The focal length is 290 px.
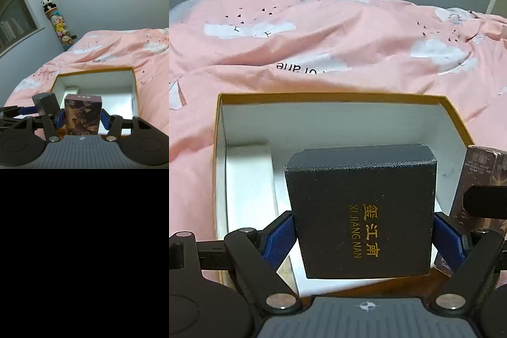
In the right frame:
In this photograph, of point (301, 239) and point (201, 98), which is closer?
point (301, 239)

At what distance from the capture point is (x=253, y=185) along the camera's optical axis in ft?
1.089

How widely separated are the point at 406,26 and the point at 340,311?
742mm

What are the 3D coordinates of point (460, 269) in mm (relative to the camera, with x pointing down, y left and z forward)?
(30, -35, 75)

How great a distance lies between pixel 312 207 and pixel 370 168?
3.4 cm

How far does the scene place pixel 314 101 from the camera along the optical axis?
32.5cm

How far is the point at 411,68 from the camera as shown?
1.898 feet

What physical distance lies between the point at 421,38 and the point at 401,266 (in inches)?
26.71

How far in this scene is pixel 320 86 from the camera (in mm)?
477

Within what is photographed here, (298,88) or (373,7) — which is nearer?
(298,88)

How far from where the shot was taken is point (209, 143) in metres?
0.343

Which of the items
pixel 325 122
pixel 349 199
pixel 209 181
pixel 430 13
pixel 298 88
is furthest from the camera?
pixel 430 13

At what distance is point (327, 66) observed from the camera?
55.3cm

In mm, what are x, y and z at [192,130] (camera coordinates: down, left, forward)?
(-46, 189, 336)

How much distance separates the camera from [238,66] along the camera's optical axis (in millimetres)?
449

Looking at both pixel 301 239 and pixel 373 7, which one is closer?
pixel 301 239

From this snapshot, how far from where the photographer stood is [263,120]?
33.0 centimetres

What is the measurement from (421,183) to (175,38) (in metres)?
0.580

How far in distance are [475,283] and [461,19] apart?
1192 millimetres

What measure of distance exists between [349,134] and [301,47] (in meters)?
0.279

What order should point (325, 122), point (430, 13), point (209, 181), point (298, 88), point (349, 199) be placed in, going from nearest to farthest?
point (349, 199), point (209, 181), point (325, 122), point (298, 88), point (430, 13)

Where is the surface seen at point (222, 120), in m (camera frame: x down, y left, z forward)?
(-0.051, 0.129, 0.297)

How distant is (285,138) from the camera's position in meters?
0.367
